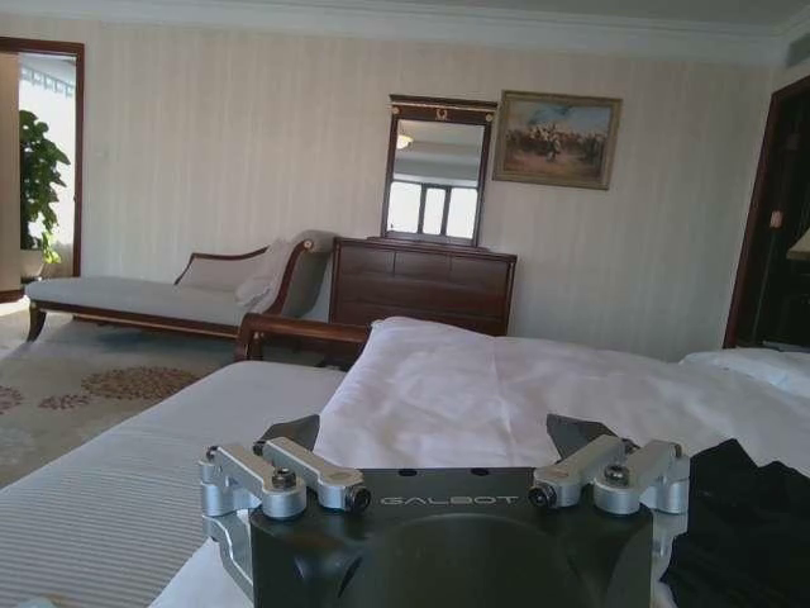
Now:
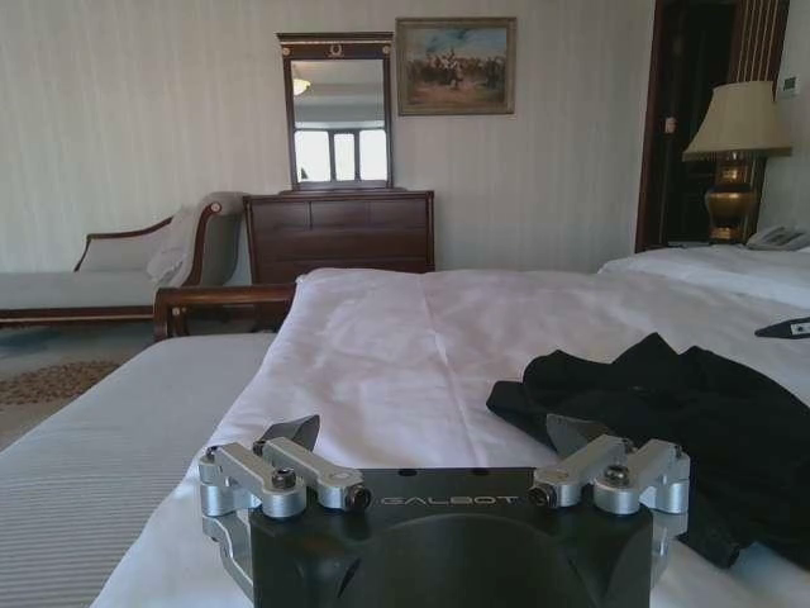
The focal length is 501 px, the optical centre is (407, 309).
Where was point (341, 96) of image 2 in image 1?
[439, 156]
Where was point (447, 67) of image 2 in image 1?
[546, 139]
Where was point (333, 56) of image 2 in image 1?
[438, 119]
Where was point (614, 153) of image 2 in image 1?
[710, 241]
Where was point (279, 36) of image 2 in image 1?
[391, 96]
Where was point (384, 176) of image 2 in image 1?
[469, 235]
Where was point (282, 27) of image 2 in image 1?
[396, 88]
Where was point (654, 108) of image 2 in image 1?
[760, 200]
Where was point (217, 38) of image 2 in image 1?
[335, 94]
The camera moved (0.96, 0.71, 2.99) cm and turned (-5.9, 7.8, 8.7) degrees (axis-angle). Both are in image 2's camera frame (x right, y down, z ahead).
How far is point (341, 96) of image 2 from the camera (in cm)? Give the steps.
In image 1: (439, 156)
Lens distortion: small
Without the rotation = (439, 156) rotated by (5.9, -7.8, -8.7) degrees = (342, 99)
Shift in y = 99 − 96 = 3 px, too small to triangulate
Depth ≈ 324.0 cm
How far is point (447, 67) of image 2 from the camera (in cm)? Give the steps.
In image 1: (546, 139)
Lens distortion: small
Without the rotation = (546, 139) rotated by (5.9, -7.8, -8.7) degrees = (448, 70)
Shift in y = 70 − 67 = 3 px, too small to triangulate
Depth ≈ 327.3 cm
